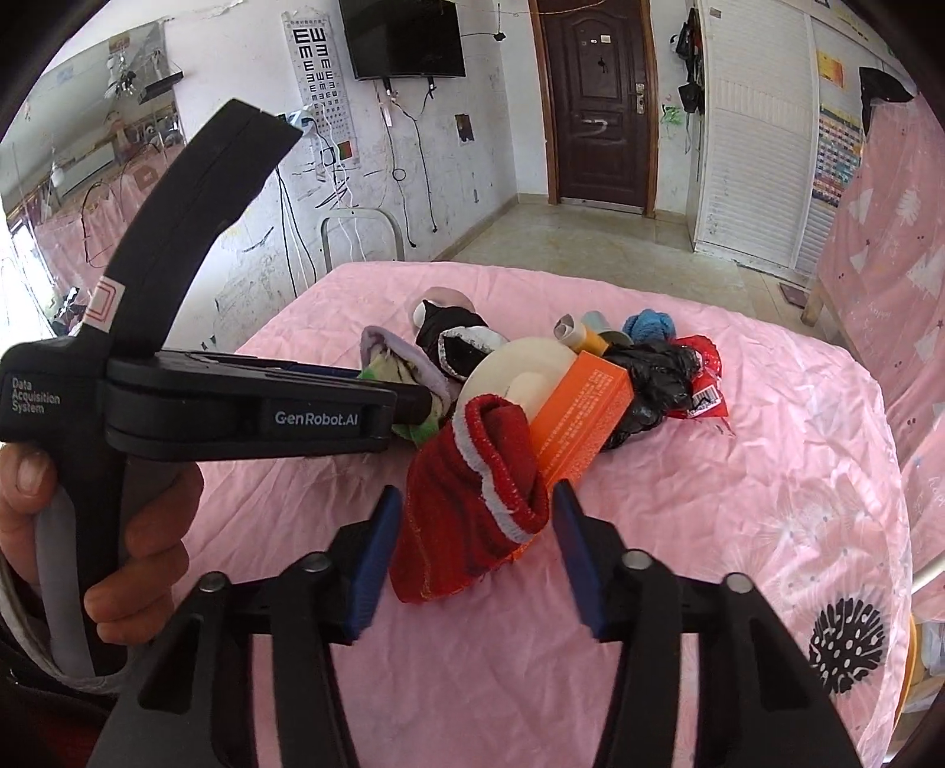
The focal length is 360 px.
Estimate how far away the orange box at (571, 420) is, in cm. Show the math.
Real size ≈ 3.0 cm
Edge pixels: (545, 402), (604, 443)
Apparent size = √((604 - 545)² + (443 - 402)²) = 72 px
Distance = focal length · real size / apparent size = 360 · 3.0 / 72 = 15.0 cm
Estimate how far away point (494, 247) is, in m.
2.135
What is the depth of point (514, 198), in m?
2.702
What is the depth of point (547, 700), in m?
0.100
